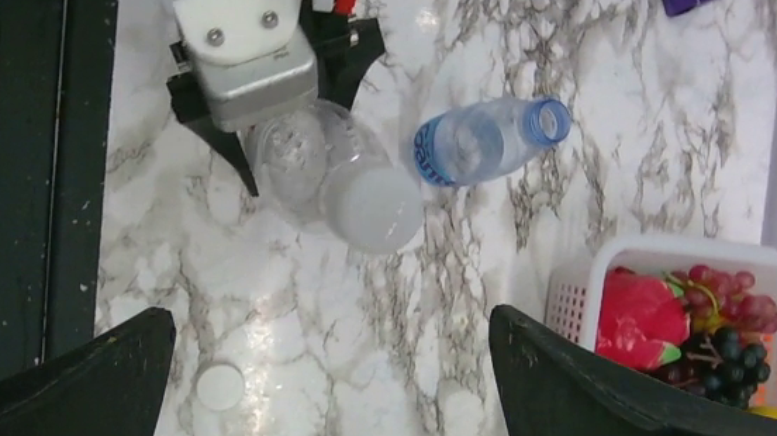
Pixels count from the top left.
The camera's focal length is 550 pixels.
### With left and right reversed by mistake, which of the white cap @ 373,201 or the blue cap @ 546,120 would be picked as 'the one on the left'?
The blue cap

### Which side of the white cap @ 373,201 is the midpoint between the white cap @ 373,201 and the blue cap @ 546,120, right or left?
Right

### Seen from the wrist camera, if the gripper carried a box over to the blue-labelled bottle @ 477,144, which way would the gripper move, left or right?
Right

